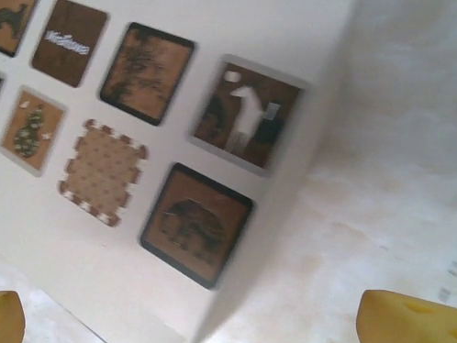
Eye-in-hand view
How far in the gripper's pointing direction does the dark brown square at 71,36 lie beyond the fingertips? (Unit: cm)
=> Roughly 12.2 cm.
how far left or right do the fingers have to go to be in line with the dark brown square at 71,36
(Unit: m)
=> 0.059 m left.
